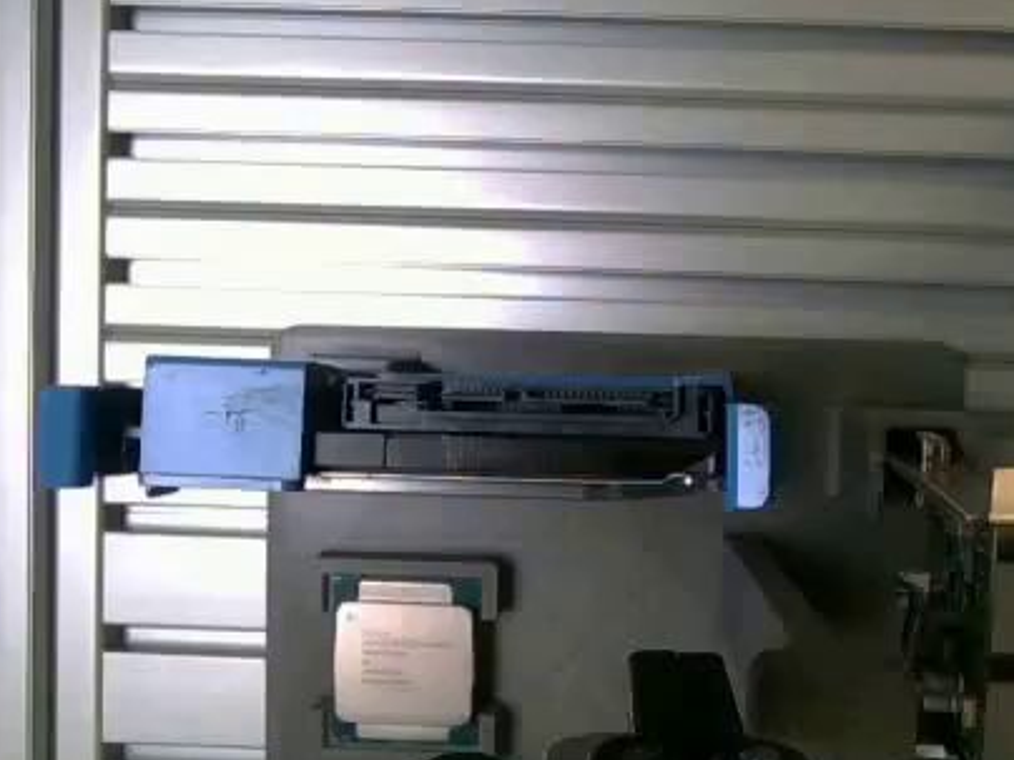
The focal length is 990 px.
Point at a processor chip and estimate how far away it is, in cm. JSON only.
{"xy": [405, 655], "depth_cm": 29.8}
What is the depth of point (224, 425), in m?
0.155
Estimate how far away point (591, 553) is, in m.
0.310
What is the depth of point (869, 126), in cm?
31.1
